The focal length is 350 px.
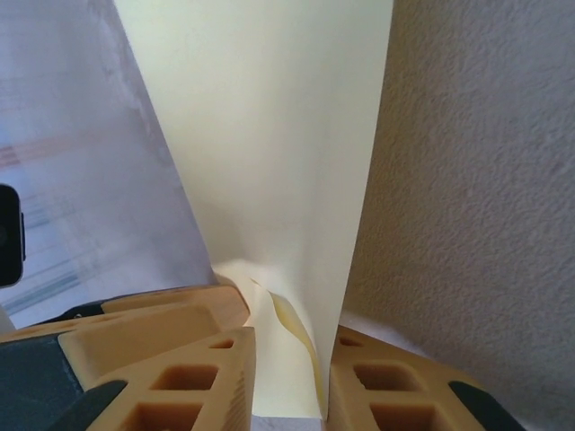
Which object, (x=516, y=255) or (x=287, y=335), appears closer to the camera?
(x=516, y=255)

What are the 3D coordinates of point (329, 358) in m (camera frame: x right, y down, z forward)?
(0.009, 0.030, 0.073)

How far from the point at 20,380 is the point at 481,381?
10.9 centimetres

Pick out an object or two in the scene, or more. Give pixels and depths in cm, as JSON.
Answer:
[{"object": "pale-yellow paper", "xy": [269, 135], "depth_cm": 9.5}]

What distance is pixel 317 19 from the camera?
72mm

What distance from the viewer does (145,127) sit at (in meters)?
0.15

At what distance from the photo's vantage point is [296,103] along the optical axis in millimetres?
84

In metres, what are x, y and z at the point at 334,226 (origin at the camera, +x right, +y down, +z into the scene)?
(0.013, 0.003, 0.092)

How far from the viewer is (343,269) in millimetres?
96

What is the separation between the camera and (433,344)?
85 mm

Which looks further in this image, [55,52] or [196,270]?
[55,52]

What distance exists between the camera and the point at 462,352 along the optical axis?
0.261ft

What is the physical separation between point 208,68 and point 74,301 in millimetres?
616

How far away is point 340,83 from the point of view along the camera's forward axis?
0.244ft

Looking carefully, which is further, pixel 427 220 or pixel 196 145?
pixel 196 145

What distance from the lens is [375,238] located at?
0.09 meters

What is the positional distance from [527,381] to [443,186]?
0.142ft

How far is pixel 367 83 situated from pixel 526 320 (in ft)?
0.18
